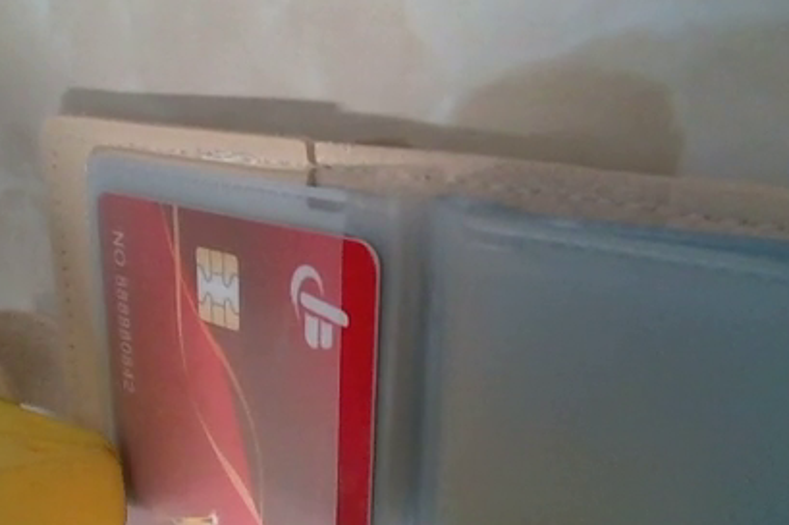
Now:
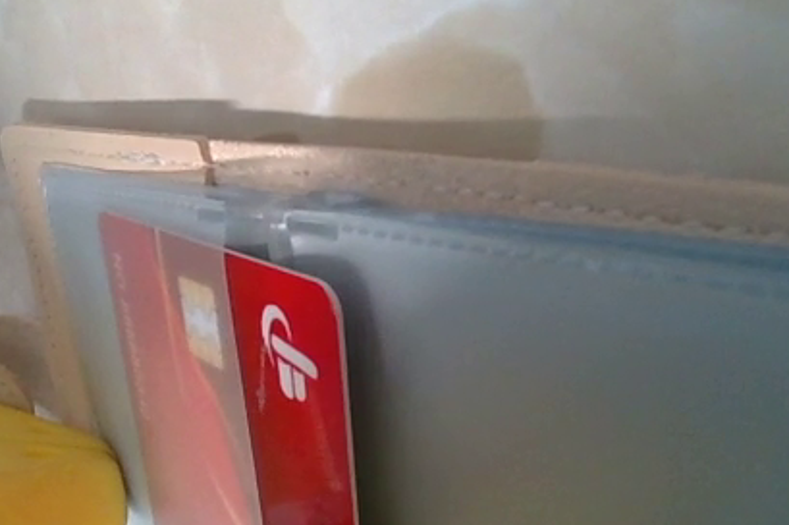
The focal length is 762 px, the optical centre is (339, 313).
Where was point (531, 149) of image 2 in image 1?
[670, 165]
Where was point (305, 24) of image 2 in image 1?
[431, 36]
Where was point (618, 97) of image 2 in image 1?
[766, 122]
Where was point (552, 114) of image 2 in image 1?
[696, 135]
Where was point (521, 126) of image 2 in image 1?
[661, 144]
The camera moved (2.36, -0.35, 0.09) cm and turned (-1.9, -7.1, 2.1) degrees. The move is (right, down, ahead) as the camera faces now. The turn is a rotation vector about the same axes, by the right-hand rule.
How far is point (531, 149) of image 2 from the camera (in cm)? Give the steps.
Match in image 1: (670, 165)
Lens distortion: small
With the camera's turn undone = (670, 165) rotated by (1.9, 7.1, -2.1) degrees = (786, 113)
Disparity in x = 786 − 531 = 255 px
Pixels from centre = 786 − 339 = 447 px
Depth = (focal length × move right − pixels from centre × move ahead) / disparity = (762 × 2.36 − 447 × 0.09) / 255 = (1798.32 − 40.23) / 255 = 1758.09 / 255 = 6.9 cm
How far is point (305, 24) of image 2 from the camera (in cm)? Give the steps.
Match in image 1: (431, 36)
Lens distortion: small
With the camera's turn undone = (431, 36) rotated by (1.9, 7.1, -2.1) degrees = (519, -5)
Disparity in x = 519 − 305 = 214 px
Pixels from centre = 519 − 339 = 180 px
Depth = (focal length × move right − pixels from centre × move ahead) / disparity = (762 × 2.36 − 180 × 0.09) / 214 = (1798.32 − 16.2) / 214 = 1782.12 / 214 = 8.3 cm
